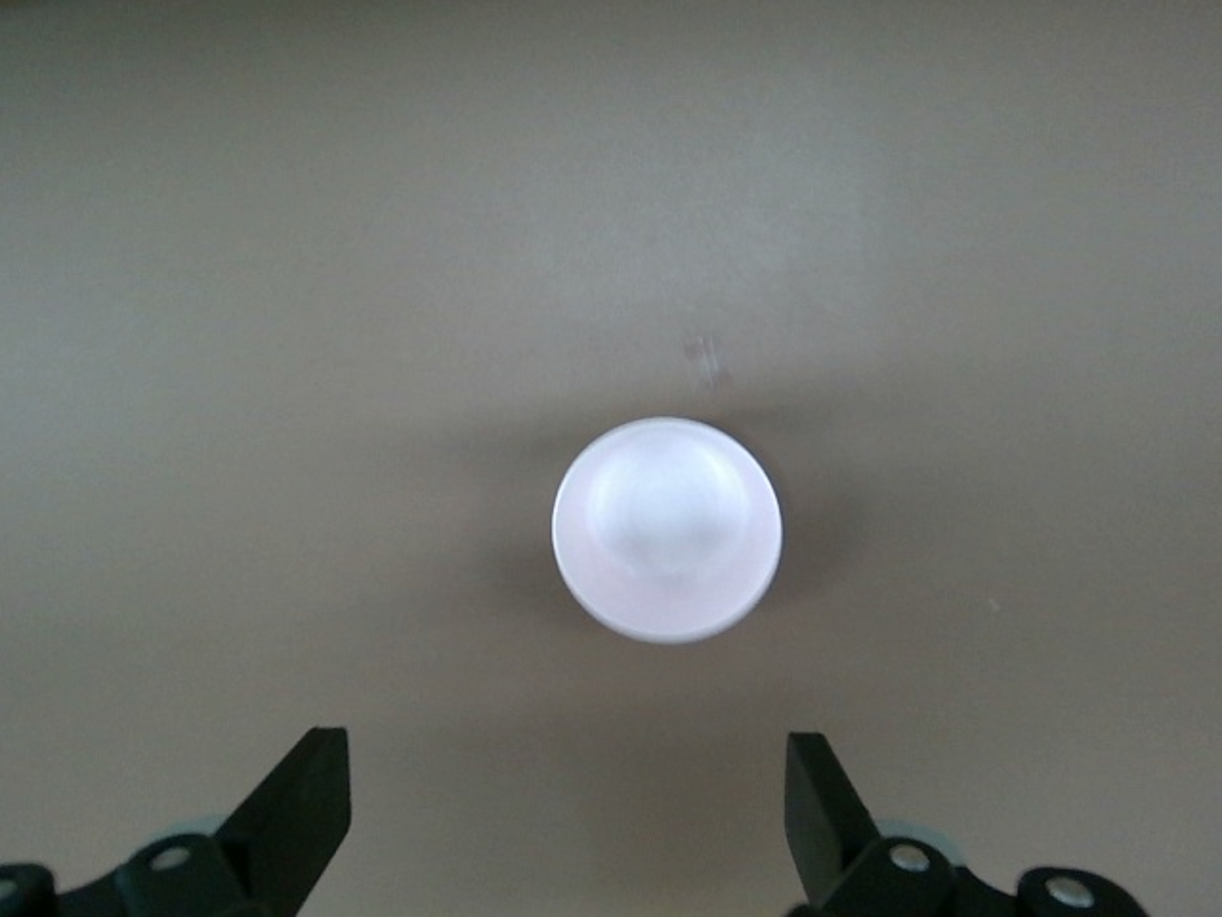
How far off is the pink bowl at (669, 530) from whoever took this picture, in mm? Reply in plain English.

From the viewpoint of this photo, the pink bowl at (669, 530) is 428 millimetres away.

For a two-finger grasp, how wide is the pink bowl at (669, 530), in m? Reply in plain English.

To fit around the pink bowl at (669, 530), the fingers should spread 0.127 metres.

